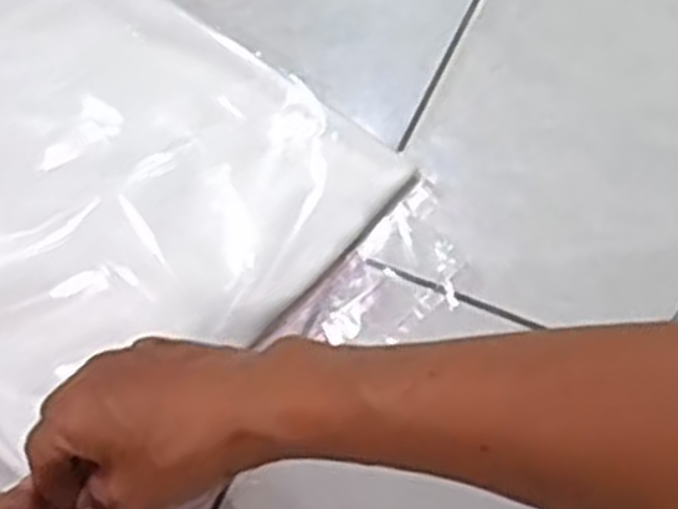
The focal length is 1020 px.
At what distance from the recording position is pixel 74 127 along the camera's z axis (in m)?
0.623

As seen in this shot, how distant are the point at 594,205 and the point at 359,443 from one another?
27.9 centimetres

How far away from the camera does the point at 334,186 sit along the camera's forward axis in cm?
60.1

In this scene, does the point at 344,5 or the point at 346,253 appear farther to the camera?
the point at 344,5

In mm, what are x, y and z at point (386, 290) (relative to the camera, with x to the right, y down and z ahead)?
(27, 20, 587)

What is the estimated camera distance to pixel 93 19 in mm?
659

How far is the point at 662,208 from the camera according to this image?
606 mm

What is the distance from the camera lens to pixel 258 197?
0.594 meters

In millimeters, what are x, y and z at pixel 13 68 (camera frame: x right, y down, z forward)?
(-208, -119, 643)

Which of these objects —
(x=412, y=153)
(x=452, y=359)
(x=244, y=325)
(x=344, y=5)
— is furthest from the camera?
(x=344, y=5)

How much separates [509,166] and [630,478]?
0.309 m

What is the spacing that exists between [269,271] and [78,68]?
7.69 inches

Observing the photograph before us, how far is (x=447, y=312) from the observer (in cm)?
57.9

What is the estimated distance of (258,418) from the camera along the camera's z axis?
409 millimetres

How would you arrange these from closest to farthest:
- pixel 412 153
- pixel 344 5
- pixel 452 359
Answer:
pixel 452 359
pixel 412 153
pixel 344 5

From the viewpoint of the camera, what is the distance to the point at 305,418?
15.75 inches

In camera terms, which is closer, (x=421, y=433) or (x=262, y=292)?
(x=421, y=433)

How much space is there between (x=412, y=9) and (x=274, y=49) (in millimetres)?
102

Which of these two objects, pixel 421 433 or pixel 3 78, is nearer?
pixel 421 433

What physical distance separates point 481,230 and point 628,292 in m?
0.091

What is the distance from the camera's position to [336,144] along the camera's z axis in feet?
2.042

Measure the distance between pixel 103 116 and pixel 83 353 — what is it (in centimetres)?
16.0

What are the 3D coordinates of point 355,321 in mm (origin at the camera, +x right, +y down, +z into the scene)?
(9, 38, 581)
